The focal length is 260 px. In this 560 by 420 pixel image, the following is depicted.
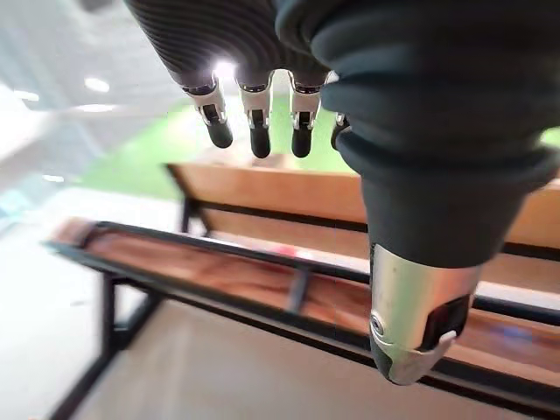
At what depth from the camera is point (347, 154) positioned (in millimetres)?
68

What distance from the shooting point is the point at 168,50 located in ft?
0.265

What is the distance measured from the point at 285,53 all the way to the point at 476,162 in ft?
0.201

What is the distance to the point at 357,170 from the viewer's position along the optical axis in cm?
6.7

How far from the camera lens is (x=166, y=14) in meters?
0.070

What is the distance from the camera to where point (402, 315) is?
0.093m

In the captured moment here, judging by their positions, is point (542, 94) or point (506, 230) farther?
point (506, 230)

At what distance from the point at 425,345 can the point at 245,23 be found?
0.121 m

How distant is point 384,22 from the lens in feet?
0.138

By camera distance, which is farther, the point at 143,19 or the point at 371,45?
the point at 143,19

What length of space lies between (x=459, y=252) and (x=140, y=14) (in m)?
0.106

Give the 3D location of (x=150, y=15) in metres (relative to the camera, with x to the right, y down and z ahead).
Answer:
(-0.037, -0.055, 0.071)

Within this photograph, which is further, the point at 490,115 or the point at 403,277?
the point at 403,277

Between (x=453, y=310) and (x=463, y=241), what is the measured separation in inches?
1.45

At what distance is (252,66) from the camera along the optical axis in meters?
0.083

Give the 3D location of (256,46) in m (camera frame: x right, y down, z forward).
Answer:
(-0.008, -0.048, 0.074)

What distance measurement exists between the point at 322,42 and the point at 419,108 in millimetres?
24

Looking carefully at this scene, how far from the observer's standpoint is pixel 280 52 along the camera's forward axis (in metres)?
0.078

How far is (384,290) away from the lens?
91mm

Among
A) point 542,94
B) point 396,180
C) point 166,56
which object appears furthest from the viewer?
point 166,56

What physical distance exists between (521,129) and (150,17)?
90 mm

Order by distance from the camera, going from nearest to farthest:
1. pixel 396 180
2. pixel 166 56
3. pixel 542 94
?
pixel 542 94, pixel 396 180, pixel 166 56

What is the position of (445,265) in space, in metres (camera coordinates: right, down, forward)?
(0.043, 0.013, 0.072)
